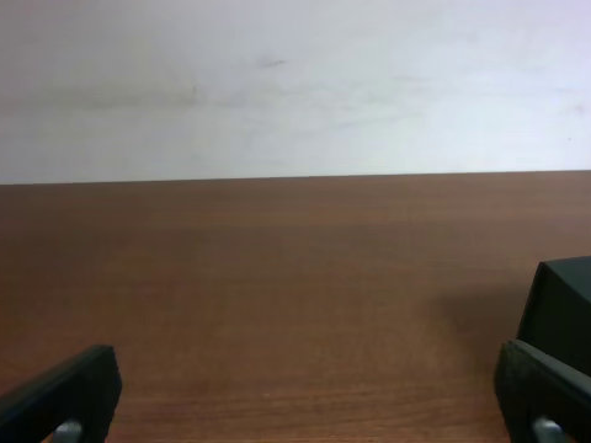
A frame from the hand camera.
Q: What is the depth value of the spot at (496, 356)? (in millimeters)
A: 307 mm.
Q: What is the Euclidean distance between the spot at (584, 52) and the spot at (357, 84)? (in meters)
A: 0.315 m.
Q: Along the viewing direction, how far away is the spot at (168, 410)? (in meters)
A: 0.281 m.
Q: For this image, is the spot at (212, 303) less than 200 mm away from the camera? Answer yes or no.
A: No.
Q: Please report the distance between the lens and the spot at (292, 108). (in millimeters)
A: 583 mm.
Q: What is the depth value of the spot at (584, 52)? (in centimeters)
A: 53.3 cm.
